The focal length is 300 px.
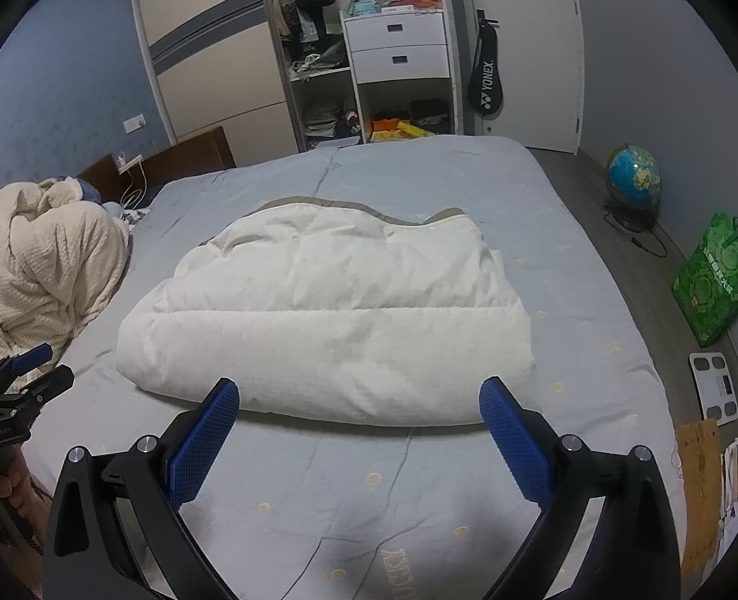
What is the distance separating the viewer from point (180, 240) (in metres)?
0.71

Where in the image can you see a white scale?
(716, 386)

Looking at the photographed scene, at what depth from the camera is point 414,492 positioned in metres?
0.23

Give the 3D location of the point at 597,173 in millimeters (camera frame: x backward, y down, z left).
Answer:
(-1406, -845, -1546)

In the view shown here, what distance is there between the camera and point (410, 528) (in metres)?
0.21

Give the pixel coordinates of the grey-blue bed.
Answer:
(412, 189)

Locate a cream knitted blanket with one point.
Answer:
[42,271]

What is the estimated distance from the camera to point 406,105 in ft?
5.41

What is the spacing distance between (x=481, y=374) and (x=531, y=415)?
0.538ft

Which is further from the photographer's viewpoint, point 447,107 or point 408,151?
point 447,107

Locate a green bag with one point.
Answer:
(711,288)

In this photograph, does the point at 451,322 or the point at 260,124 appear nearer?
the point at 451,322

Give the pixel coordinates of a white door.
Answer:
(541, 60)

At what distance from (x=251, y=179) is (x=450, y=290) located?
0.89m

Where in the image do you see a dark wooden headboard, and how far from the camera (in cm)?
[201,153], 104.4 cm

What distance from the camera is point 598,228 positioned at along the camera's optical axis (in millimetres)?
1027

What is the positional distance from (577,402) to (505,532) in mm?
164

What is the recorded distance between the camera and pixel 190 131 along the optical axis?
1.38m

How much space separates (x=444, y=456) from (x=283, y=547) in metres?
0.18

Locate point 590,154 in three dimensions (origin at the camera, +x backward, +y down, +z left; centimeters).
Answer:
(-147.6, -103.6, -159.4)

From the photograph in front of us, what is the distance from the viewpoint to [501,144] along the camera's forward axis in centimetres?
79.4

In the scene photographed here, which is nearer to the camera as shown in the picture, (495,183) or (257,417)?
(257,417)

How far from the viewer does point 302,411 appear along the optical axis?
266 millimetres
